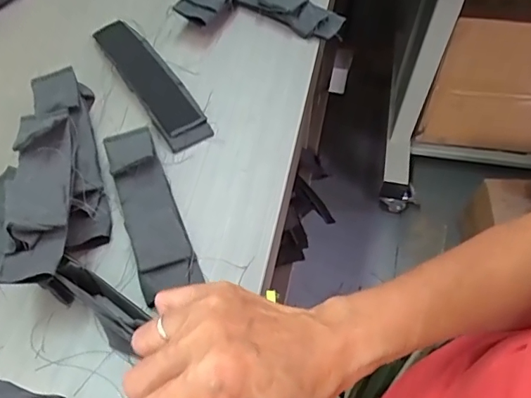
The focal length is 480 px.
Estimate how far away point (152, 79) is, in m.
0.503
